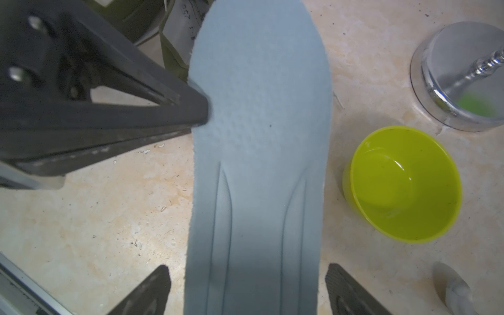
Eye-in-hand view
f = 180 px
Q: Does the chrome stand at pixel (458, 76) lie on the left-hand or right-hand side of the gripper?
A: The lateral correction needed for the chrome stand at pixel (458, 76) is to the right.
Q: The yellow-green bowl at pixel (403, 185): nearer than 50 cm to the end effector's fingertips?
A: Yes
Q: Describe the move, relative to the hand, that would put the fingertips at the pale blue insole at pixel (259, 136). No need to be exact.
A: The arm brings its fingertips to the pale blue insole at pixel (259, 136) by translating the gripper 0 cm to the right, 6 cm up and 3 cm forward.
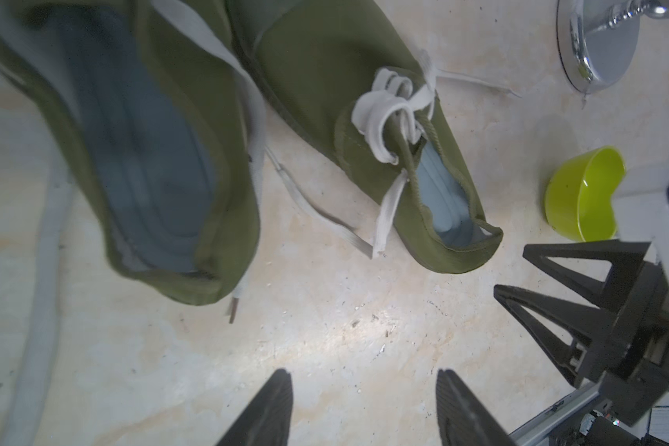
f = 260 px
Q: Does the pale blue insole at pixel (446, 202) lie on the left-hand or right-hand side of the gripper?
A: The lateral correction needed for the pale blue insole at pixel (446, 202) is to the right.
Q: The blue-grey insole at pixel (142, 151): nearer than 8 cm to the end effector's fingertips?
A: No
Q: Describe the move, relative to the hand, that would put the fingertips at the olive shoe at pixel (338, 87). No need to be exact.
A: The arm brings its fingertips to the olive shoe at pixel (338, 87) by translating the gripper 1 cm to the left, 9 cm up and 12 cm forward.
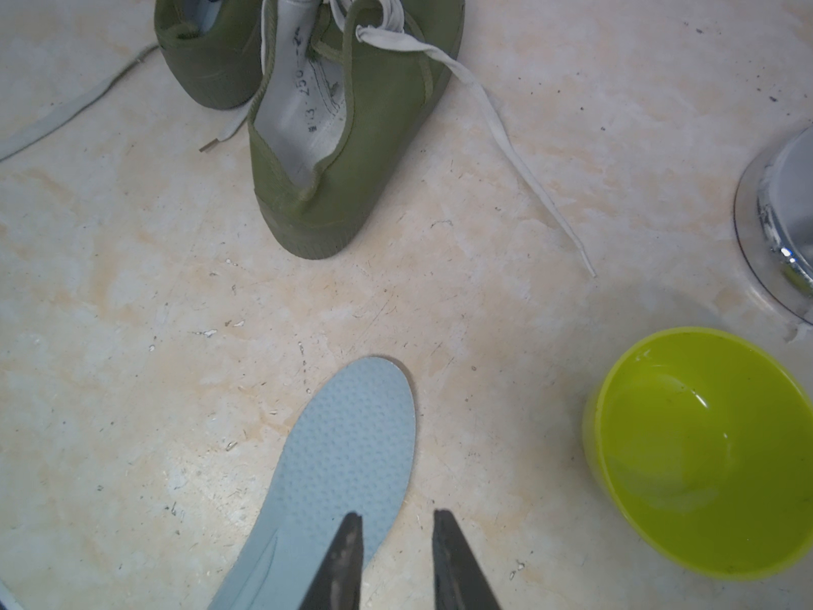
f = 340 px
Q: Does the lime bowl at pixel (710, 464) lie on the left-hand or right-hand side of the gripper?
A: The lateral correction needed for the lime bowl at pixel (710, 464) is to the right.
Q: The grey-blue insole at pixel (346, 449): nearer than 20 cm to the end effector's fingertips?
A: Yes
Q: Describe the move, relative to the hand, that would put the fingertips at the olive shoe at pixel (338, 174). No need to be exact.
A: The arm brings its fingertips to the olive shoe at pixel (338, 174) by translating the gripper 4 cm to the left, 7 cm up and 16 cm forward.
